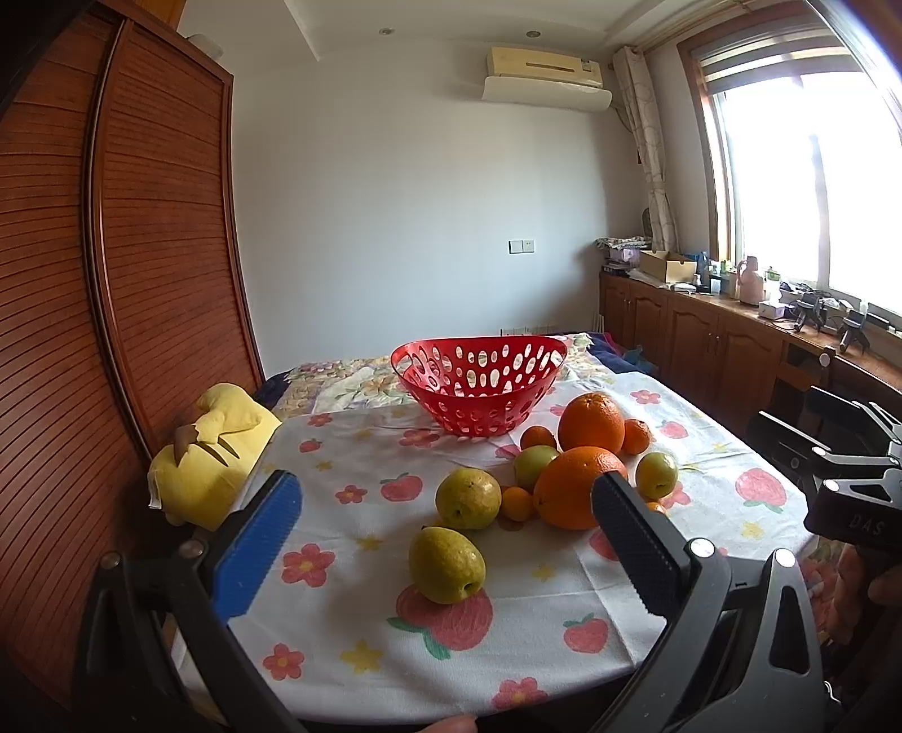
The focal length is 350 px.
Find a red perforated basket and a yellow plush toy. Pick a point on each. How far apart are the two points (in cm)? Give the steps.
Red perforated basket: at (477, 385), depth ~ 57.8 cm
Yellow plush toy: at (198, 474), depth ~ 48.2 cm
Offset across the image ~ 52.0 cm
Depth offset = 57.8 - 48.2 = 9.6 cm
Distance = sqrt(offset across the image**2 + depth offset**2) = sqrt(52.0**2 + 9.6**2) = 52.9 cm
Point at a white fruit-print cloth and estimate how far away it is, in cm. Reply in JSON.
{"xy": [339, 632], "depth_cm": 20.5}
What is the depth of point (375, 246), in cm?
204.4
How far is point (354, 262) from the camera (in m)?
2.065
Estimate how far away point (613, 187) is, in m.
2.006
